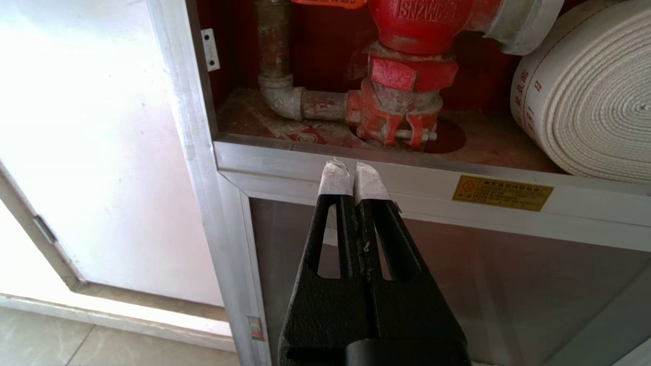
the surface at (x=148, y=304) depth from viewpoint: 41.8 in
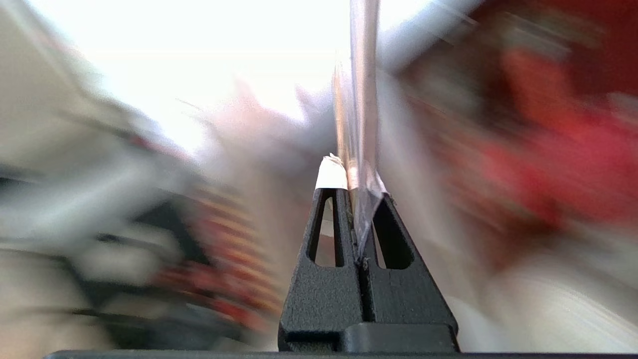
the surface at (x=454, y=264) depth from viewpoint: 16.3 in
